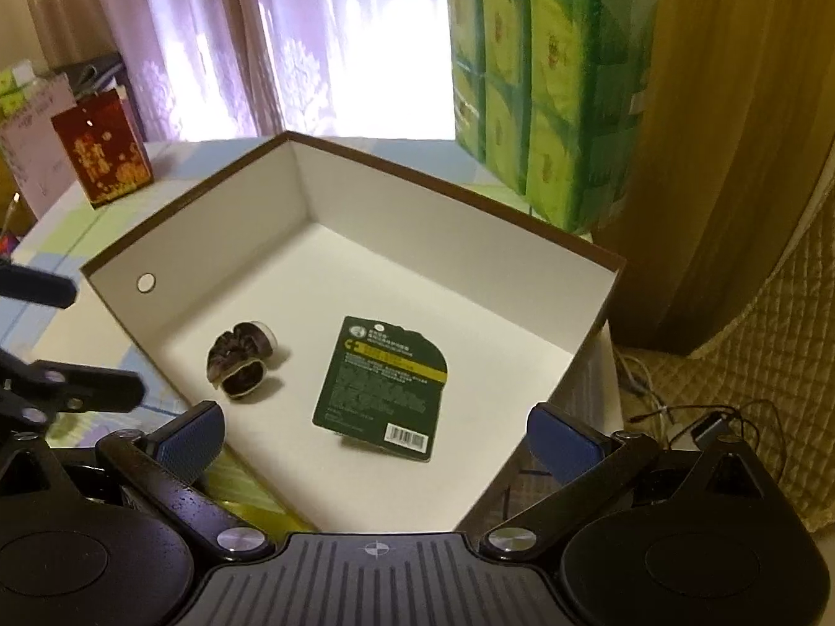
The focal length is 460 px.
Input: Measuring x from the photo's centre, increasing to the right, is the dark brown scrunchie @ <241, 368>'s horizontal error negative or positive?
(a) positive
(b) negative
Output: b
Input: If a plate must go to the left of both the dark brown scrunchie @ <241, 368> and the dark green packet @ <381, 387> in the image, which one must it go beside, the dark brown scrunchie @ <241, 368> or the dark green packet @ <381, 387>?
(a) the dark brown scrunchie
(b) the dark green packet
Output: a
